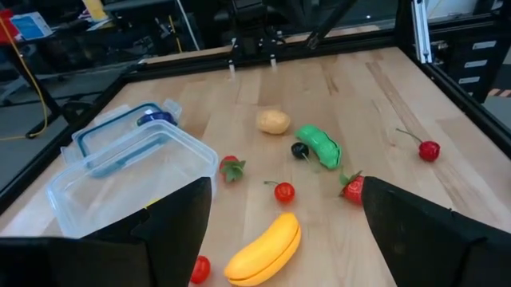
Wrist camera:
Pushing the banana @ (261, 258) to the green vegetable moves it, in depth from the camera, farther
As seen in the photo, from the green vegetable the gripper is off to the left.
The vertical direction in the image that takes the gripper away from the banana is up.
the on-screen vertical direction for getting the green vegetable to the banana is down
